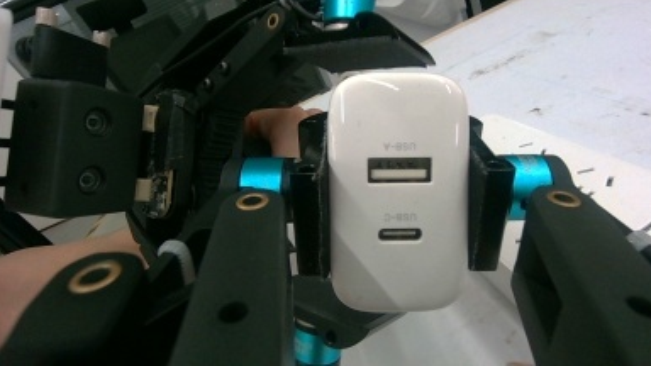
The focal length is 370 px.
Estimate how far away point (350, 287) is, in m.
0.09
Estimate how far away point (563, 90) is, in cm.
31.7
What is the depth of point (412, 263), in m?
0.09
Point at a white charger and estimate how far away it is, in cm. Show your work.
Position in the image: (399, 141)
Edge pixels: (397, 73), (397, 310)
Apparent size = 310 - 73 = 237 px
Real size ≈ 5.8 cm
Distance from the camera = focal length · real size / apparent size = 370 · 5.8 / 237 = 9.1 cm
